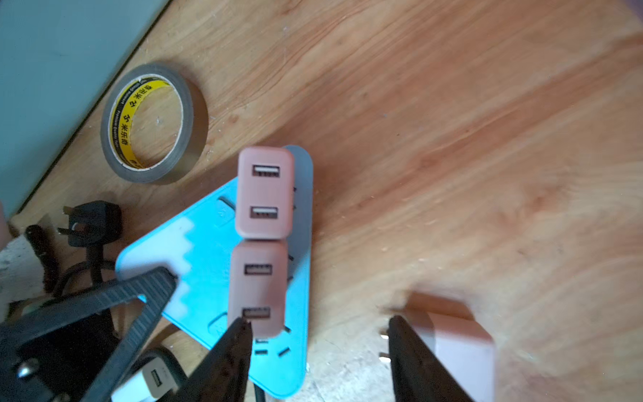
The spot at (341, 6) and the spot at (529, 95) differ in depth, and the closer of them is the spot at (529, 95).
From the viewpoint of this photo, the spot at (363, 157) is 181 millimetres away.
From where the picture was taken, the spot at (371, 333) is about 174 millimetres away.
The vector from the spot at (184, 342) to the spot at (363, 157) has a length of 205 millimetres.
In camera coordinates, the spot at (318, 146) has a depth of 188 millimetres.
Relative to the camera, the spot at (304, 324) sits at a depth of 154 millimetres.
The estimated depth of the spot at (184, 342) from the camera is 206 millimetres.
